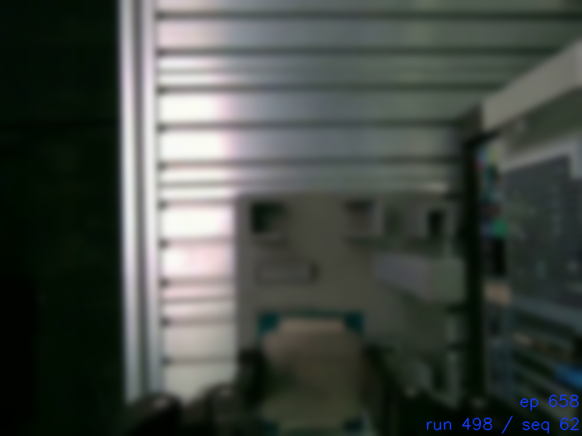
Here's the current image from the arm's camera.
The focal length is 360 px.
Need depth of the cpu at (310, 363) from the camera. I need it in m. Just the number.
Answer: 0.150
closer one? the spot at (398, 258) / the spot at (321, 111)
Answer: spot at (398, 258)
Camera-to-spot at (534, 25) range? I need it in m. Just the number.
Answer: 0.396
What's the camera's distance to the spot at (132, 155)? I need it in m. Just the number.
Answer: 0.369
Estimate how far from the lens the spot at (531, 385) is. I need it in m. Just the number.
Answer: 0.322
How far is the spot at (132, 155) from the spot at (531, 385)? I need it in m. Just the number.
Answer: 0.440
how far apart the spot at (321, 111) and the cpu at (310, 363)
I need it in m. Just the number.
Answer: 0.292
